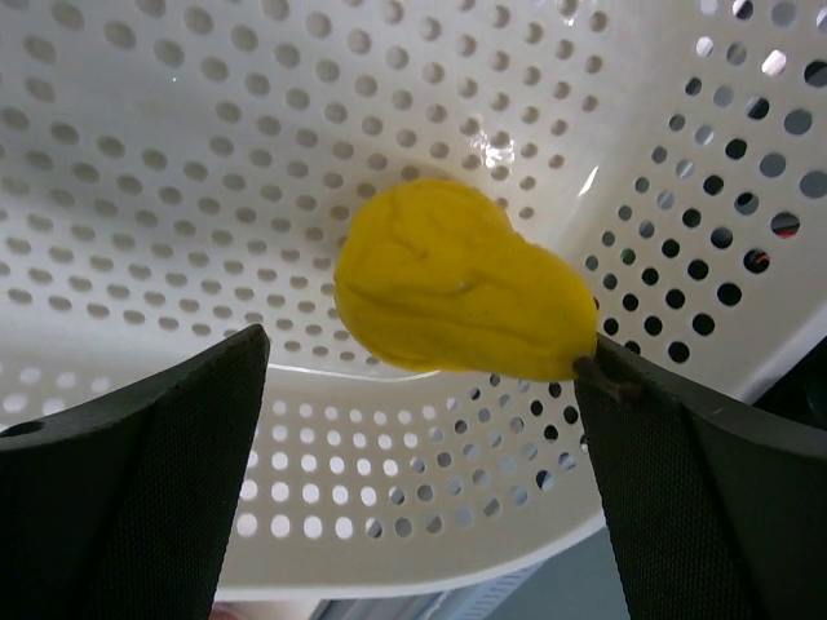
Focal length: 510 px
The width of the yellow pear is 7.4 centimeters.
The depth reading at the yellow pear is 13.4 centimeters.
